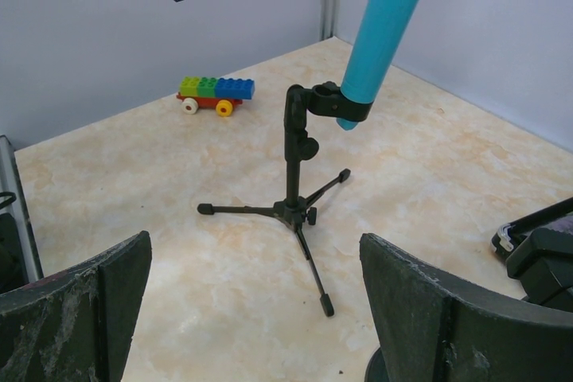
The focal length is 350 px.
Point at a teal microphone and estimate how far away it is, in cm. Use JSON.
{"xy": [387, 16], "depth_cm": 24.1}
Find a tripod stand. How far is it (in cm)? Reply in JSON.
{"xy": [321, 99], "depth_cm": 29.4}
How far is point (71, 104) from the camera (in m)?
0.622
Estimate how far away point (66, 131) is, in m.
0.646
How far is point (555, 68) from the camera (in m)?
0.509
